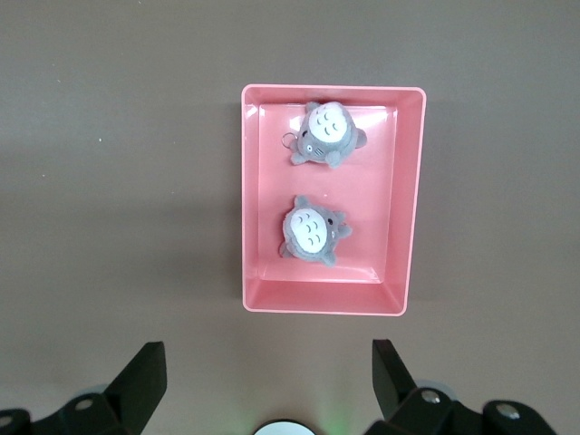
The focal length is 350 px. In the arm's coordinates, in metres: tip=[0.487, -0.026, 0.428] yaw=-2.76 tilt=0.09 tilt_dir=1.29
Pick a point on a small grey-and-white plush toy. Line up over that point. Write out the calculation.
Small grey-and-white plush toy: at (314, 228)
Where the gripper would land: (296, 210)
Gap right in the image ≈ 0.027 m
Gap up in the image ≈ -0.024 m
Image right, in the arm's axes = (cos(yaw), sin(yaw)) = (cos(-2.76), sin(-2.76)) = (-0.928, -0.372)
Image up, in the arm's axes = (-sin(yaw), cos(yaw)) = (0.372, -0.928)
Move = gap right * image right + gap up * image up = 0.027 * (-0.928, -0.372) + (-0.024) * (0.372, -0.928) = (-0.034, 0.012) m
New position = tip + move = (0.487, -0.026) + (-0.034, 0.012) = (0.453, -0.014) m
Length of the move = sqrt((-0.034)^2 + 0.012^2) = 0.036 m
Lined up to begin with (within 0.02 m)? 0.036 >= 0.02, so no
